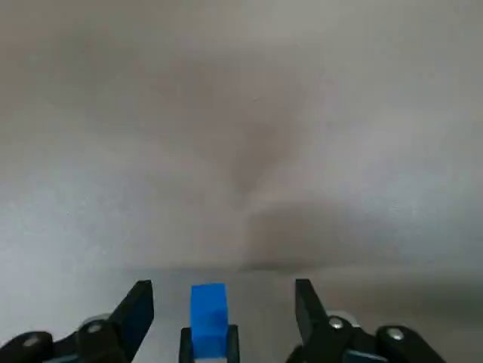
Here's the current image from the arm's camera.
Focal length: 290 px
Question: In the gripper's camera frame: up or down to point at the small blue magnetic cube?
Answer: Down.

